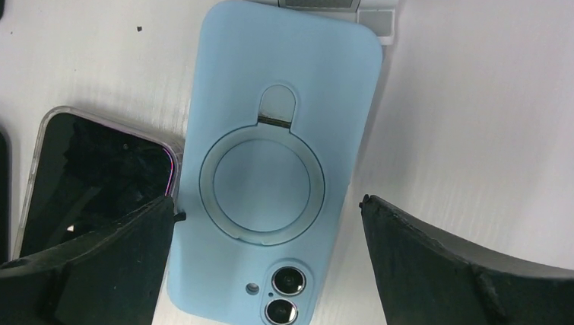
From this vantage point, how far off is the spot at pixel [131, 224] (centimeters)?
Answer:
It's about 10.3cm away.
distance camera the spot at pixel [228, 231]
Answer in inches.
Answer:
Around 6.0in.
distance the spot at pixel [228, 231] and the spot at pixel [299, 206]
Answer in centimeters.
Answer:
Around 3.6cm, point to point.
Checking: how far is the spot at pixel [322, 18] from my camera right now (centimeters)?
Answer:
Depth: 13.2cm.
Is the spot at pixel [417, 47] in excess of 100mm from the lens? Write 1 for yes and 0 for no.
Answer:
1
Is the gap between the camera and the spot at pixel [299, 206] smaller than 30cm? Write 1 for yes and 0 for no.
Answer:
1
